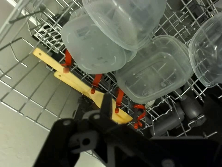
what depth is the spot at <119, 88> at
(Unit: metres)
Roughly 0.506 metres.

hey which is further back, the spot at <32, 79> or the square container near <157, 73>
The spot at <32, 79> is more distant.

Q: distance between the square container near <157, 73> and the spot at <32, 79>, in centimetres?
Around 33.3 centimetres.

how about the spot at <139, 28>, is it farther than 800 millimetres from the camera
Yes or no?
no

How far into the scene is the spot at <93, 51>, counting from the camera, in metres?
Depth: 0.392 metres.

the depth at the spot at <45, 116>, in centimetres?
43.9 centimetres, roughly.

